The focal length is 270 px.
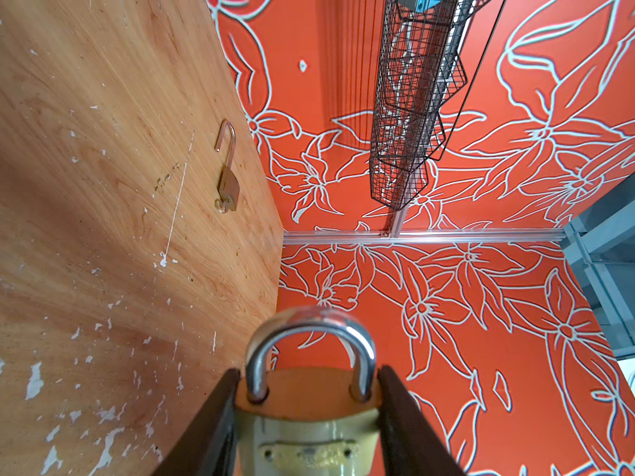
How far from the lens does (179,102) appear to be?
1.054 ft

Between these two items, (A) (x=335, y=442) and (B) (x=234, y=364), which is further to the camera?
(B) (x=234, y=364)

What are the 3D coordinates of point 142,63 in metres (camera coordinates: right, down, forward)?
(-0.178, -0.166, 0.258)

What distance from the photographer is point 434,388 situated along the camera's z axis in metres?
0.761

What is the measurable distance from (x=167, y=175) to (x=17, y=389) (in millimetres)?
209

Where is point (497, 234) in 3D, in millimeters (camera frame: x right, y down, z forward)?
(616, -13, 944)

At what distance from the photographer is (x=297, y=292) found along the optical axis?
0.922m

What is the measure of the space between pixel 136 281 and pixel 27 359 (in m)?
0.096

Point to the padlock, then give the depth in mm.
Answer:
(311, 407), 77 mm

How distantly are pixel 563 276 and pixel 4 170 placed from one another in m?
1.209

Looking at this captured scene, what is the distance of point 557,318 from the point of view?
2.686 feet

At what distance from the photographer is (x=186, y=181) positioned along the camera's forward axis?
33.7 centimetres

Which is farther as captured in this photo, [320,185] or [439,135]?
[320,185]

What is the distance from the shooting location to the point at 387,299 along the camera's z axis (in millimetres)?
887

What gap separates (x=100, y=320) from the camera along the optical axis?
0.213 metres

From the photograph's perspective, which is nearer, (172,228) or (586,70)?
(172,228)

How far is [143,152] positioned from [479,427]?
912mm

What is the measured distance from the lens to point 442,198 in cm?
80.6
